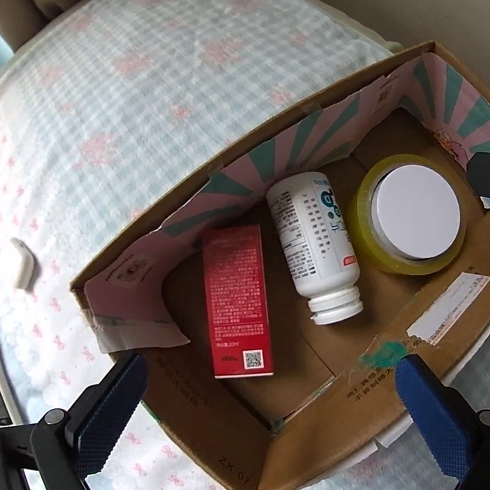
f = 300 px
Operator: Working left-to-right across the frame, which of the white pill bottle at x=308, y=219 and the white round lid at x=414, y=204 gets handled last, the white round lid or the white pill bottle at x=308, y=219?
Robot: the white round lid
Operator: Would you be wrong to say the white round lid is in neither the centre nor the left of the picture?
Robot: no
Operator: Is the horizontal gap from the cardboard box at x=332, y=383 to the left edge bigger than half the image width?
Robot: yes
